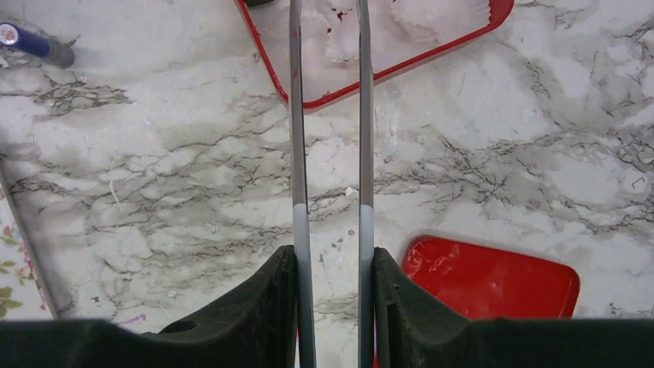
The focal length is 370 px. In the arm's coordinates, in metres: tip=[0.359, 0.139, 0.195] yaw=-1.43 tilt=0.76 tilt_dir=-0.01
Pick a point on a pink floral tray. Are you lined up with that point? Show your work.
Pink floral tray: at (15, 294)
Where the gripper would land if lowered straight down: (315, 203)
Gap right in the picture ≈ -0.245 m
Gap up in the picture ≈ -0.069 m
Picture right, in the arm's axes = (cos(yaw), sin(yaw)) = (cos(-1.43), sin(-1.43)) = (0.140, -0.990)
Picture up, in the arm's axes = (-sin(yaw), cos(yaw)) = (0.990, 0.140)
Move = gap right × picture right + gap up × picture up = -0.245 × (0.140, -0.990) + (-0.069) × (0.990, 0.140) = (-0.103, 0.233) m
Goal = tip + move = (0.359, 0.139) + (-0.103, 0.233) = (0.256, 0.372) m
Length of the move = √((-0.103)² + 0.233²) = 0.255 m
Lined up (within 0.02 m)? 0.255 ≥ 0.02, so no
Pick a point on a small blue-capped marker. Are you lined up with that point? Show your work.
Small blue-capped marker: at (13, 36)
Where the gripper would land if lowered straight down: (315, 203)
Gap right in the picture ≈ -0.187 m
Gap up in the picture ≈ 0.114 m
Picture right, in the arm's axes = (cos(yaw), sin(yaw)) = (cos(-1.43), sin(-1.43)) = (0.140, -0.990)
Picture up, in the arm's axes = (-sin(yaw), cos(yaw)) = (0.990, 0.140)
Move = gap right × picture right + gap up × picture up = -0.187 × (0.140, -0.990) + 0.114 × (0.990, 0.140) = (0.087, 0.201) m
Goal = tip + move = (0.359, 0.139) + (0.087, 0.201) = (0.446, 0.340) m
Length of the move = √(0.087² + 0.201²) = 0.219 m
Lined up (within 0.02 m)? 0.219 ≥ 0.02, so no
